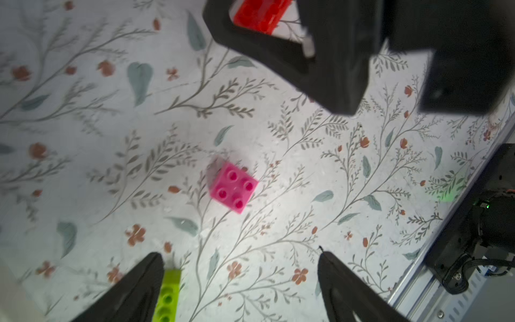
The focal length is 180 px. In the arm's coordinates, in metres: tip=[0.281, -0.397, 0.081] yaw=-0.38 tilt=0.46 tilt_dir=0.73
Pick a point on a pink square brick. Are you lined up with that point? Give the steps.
Pink square brick: pixel (234, 187)
Where the gripper would land: (228, 214)
Error right in the picture: about 0.004 m
Error up in the picture: about 0.025 m
Picture right, in the arm's axes = (cos(yaw), sin(yaw)) = (cos(-0.38), sin(-0.38)) = (0.929, -0.371)
Picture up, in the arm's axes = (-sin(yaw), cos(yaw)) = (0.371, 0.929)
Move = error right * picture right + error up * picture up = 0.004 * (0.929, -0.371) + 0.025 * (0.371, 0.929) = (0.013, 0.022) m
Goal = tip + move = (0.281, -0.397) + (0.013, 0.022) = (0.294, -0.375) m
Length of the move = sqrt(0.013^2 + 0.022^2) = 0.026 m
Lined up (within 0.02 m)? 0.026 >= 0.02, so no
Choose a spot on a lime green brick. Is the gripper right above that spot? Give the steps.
Lime green brick: pixel (166, 295)
Where the gripper would land: (228, 214)
Error right in the picture: about -0.051 m
Error up in the picture: about -0.051 m
Picture right, in the arm's axes = (cos(yaw), sin(yaw)) = (cos(-0.38), sin(-0.38)) = (0.929, -0.371)
Picture up, in the arm's axes = (-sin(yaw), cos(yaw)) = (0.371, 0.929)
Move = error right * picture right + error up * picture up = -0.051 * (0.929, -0.371) + (-0.051) * (0.371, 0.929) = (-0.066, -0.028) m
Goal = tip + move = (0.281, -0.397) + (-0.066, -0.028) = (0.215, -0.425) m
Length of the move = sqrt((-0.066)^2 + (-0.028)^2) = 0.072 m
Lined up (within 0.02 m)? 0.072 >= 0.02, so no
